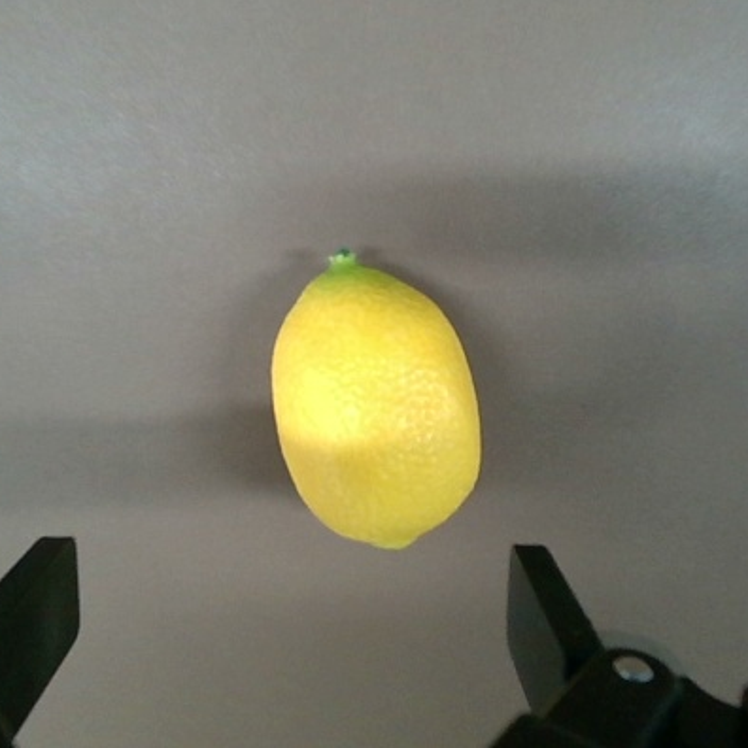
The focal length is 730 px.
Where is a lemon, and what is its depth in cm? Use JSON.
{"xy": [374, 399], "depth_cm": 20.3}
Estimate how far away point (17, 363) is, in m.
0.255
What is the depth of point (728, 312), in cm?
26.0
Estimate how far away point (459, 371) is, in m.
0.216
